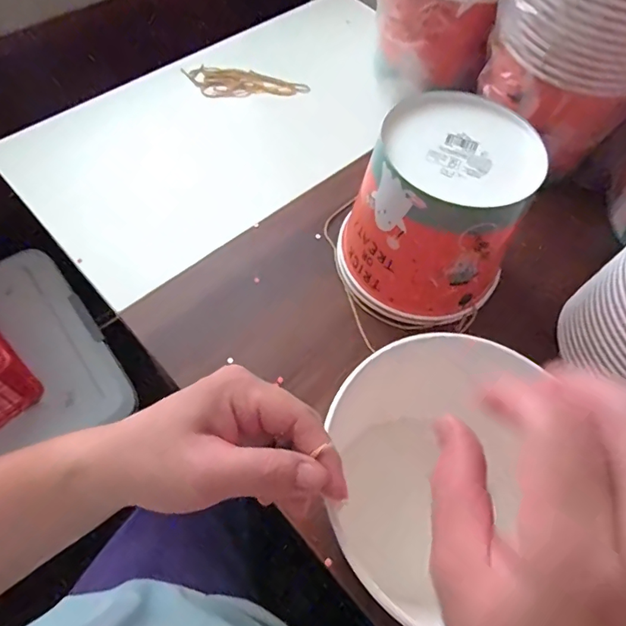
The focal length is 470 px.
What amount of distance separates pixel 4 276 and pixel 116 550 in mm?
609

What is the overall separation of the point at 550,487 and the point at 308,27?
2.419 ft

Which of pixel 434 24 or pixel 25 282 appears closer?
pixel 434 24

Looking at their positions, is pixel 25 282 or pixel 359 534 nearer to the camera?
pixel 359 534

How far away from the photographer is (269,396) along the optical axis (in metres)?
0.23

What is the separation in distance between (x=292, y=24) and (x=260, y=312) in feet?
1.59

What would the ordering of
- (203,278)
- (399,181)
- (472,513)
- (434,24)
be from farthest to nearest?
(434,24) → (203,278) → (399,181) → (472,513)

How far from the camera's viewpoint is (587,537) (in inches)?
4.81

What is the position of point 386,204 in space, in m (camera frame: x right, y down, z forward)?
(0.058, -0.086, 0.376)

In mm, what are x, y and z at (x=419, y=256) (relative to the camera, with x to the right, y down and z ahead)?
(88, -47, 392)

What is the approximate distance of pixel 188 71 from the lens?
636 mm

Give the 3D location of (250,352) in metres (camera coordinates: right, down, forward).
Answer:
(-0.059, 0.038, 0.451)

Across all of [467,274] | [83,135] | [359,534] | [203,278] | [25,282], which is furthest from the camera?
[25,282]

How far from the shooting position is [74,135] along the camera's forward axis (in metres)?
0.58

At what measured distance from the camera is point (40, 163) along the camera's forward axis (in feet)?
1.88

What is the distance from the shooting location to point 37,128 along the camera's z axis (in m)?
0.56

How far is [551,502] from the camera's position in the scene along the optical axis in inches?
5.21

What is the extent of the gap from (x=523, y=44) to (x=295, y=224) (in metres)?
0.27

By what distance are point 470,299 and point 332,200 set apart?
0.610 ft

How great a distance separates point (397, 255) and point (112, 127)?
0.42m

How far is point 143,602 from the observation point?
426mm

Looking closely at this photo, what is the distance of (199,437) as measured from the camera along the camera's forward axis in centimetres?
21.9
